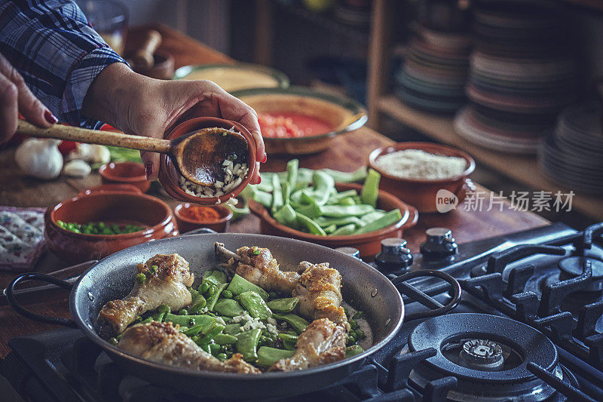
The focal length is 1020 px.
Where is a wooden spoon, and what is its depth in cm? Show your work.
Position in the image: (182, 149)
Edges: (16, 129), (245, 158)
Apparent size = √((245 - 16)² + (158 - 129)²) = 231 px
Real size ≈ 23.1 cm
Distance from the camera = focal length × real size / apparent size = 1020 × 23.1 / 231 = 102.0 cm
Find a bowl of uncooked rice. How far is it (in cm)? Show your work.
Position in the image: (424, 173)
Edges: (368, 162), (472, 183)
Apparent size = √((472 - 368)² + (183 - 162)²) = 106 px
Real size ≈ 13.7 cm
Distance from the camera = focal length × real size / apparent size = 1020 × 13.7 / 106 = 131.8 cm
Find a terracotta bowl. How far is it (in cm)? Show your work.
Position in the image: (349, 240)
Edges: (260, 227), (415, 222)
Apparent size = √((415 - 260)² + (227 - 222)²) = 155 px
Real size ≈ 17.7 cm
Distance from the camera = focal length × real size / apparent size = 1020 × 17.7 / 155 = 116.5 cm
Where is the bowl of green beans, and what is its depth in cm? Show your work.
Position in the image: (330, 209)
Edges: (252, 197), (416, 221)
Apparent size = √((416 - 252)² + (221 - 197)²) = 166 px
Real size ≈ 19.8 cm
Distance from the camera = focal length × real size / apparent size = 1020 × 19.8 / 166 = 121.7 cm
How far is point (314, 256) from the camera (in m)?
1.030
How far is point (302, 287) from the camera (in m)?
0.988
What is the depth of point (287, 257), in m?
1.044
